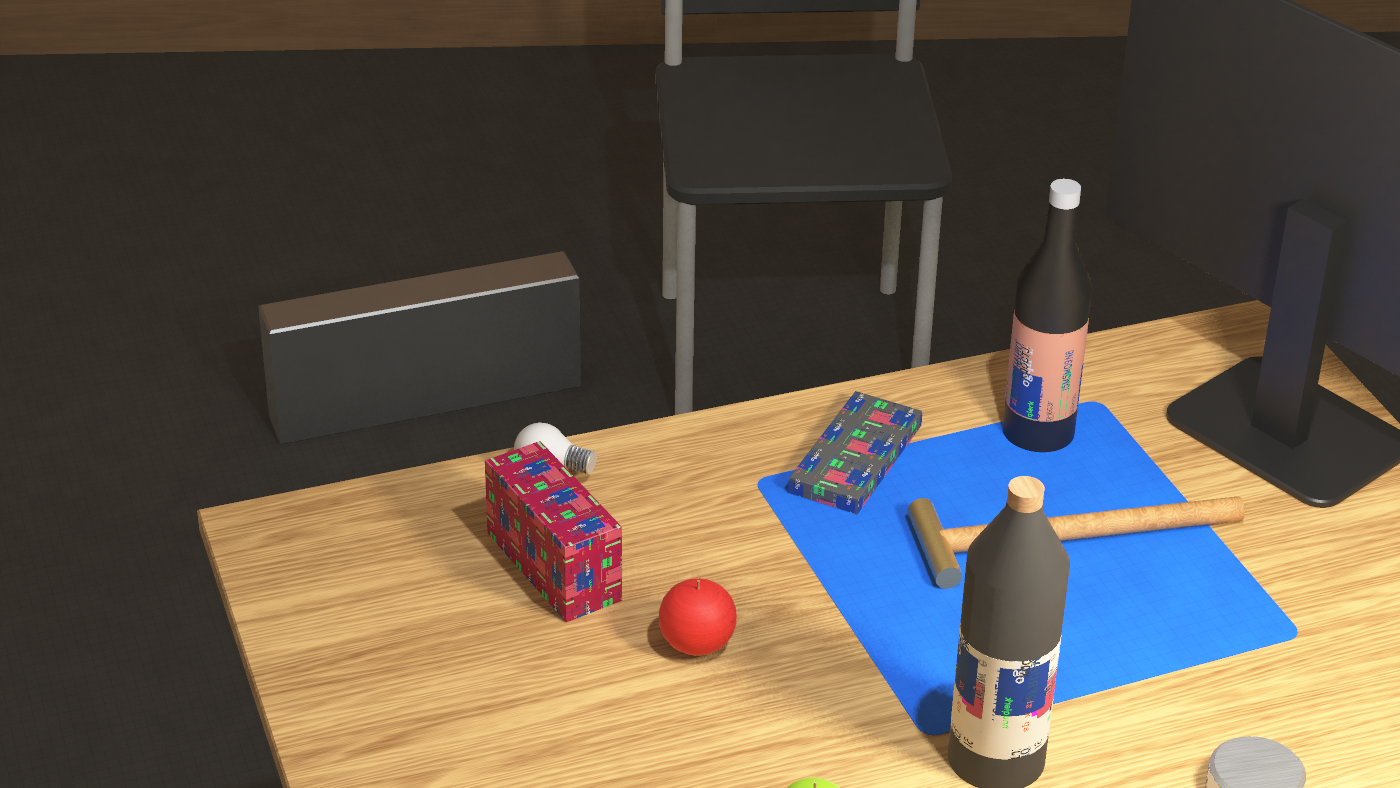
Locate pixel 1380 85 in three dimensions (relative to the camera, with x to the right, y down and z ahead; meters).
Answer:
(0.647, -0.293, 2.565)

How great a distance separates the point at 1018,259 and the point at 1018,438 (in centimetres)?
201.4

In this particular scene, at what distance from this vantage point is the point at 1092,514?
2686 millimetres

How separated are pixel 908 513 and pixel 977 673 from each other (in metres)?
0.39

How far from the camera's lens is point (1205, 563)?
266.7 cm

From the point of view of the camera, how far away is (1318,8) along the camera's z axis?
545.6 cm

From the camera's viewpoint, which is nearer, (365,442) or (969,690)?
(969,690)

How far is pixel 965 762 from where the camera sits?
2.40 m

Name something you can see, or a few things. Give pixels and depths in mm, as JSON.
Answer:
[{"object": "bottle", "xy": [1009, 644], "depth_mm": 2303}]

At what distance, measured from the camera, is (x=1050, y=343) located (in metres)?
2.73

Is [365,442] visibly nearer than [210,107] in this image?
Yes

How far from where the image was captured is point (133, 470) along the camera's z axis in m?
4.26

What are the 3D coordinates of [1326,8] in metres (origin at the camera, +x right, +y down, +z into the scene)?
(1.268, -0.780, 5.457)

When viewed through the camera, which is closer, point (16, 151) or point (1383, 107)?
point (1383, 107)

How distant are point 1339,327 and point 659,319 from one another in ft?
6.65

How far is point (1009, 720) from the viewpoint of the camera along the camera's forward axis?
2.35 m

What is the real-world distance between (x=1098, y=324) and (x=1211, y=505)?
6.396ft

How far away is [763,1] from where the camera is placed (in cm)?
435.6
